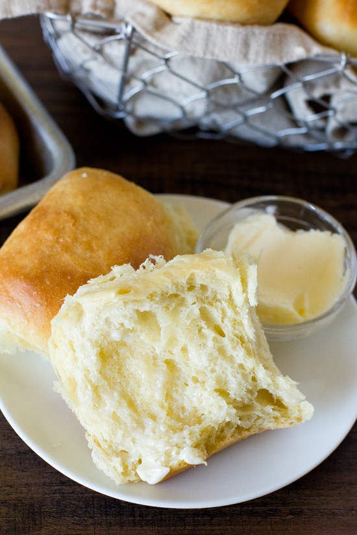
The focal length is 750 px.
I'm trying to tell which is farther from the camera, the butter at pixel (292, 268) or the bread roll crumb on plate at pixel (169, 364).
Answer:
the butter
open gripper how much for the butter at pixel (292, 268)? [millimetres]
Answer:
about 40 mm
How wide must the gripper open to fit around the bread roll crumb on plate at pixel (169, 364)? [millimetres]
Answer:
about 75 mm
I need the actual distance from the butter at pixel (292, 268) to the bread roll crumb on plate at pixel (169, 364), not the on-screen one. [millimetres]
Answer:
about 73 mm
